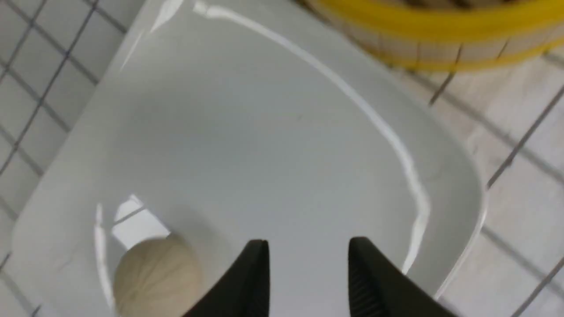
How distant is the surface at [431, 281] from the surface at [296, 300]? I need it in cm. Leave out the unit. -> 7.8
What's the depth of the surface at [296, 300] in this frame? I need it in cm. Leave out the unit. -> 23.8
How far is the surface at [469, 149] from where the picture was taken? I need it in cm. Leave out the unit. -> 21.6
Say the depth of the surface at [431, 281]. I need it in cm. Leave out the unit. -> 22.0
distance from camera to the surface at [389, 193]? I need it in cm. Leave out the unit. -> 21.9
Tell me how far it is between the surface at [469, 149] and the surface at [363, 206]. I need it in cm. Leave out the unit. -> 6.4
